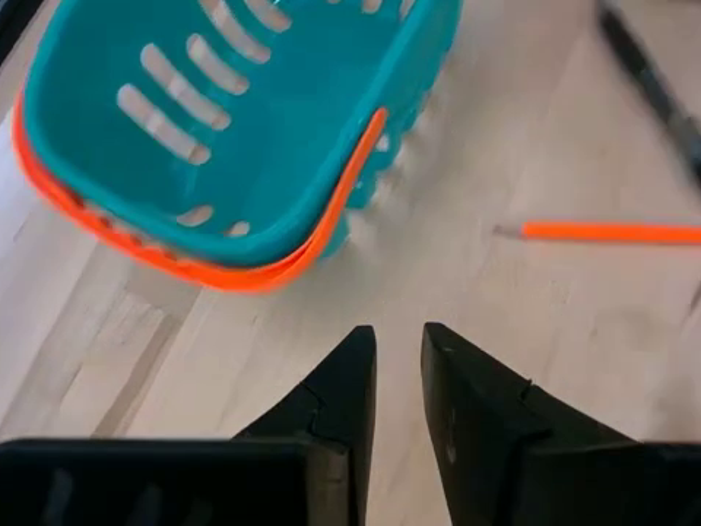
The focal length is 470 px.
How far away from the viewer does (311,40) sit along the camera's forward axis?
0.306 m

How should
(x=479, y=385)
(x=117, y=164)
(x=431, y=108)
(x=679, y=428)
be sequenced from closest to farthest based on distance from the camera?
(x=479, y=385), (x=679, y=428), (x=117, y=164), (x=431, y=108)

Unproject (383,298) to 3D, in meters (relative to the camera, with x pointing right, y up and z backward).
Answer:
(0.017, -0.019, -0.253)

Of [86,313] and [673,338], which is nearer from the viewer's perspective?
[673,338]

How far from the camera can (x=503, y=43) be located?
281 millimetres

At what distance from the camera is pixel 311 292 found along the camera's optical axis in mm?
261

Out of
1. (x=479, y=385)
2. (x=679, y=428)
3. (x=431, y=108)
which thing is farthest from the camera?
(x=431, y=108)

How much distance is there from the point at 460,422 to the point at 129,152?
0.240 m

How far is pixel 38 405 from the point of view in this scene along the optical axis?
10.70 inches

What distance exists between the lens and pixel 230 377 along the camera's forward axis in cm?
25.6

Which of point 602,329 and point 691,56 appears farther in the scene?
point 691,56

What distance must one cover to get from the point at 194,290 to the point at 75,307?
0.079 meters

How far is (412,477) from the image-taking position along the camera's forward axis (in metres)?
0.226

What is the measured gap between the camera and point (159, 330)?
0.271 meters

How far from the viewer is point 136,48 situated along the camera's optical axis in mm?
247

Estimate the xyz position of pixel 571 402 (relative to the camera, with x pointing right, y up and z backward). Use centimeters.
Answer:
(10.4, -6.6, -22.3)

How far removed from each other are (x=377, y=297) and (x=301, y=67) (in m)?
0.157

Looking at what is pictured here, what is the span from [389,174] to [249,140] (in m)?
0.091

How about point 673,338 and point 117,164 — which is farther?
point 117,164

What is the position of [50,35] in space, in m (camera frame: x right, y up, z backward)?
(-0.135, 0.102, -0.209)

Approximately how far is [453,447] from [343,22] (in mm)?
292

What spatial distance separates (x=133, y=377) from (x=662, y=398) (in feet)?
0.890

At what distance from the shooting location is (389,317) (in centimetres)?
24.9
